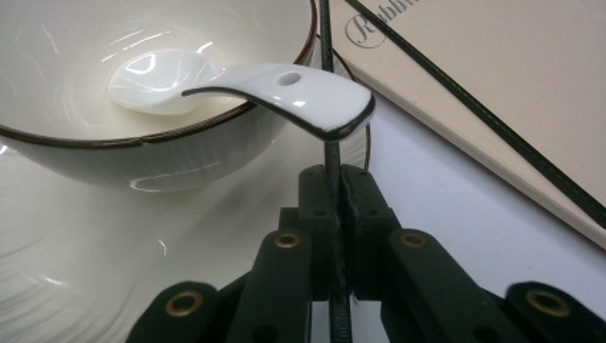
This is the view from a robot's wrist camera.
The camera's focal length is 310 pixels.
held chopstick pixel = (332, 155)
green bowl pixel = Not visible.
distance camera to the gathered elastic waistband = Not found.
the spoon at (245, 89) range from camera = 7.7 centimetres.
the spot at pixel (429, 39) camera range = 22.1 centimetres.
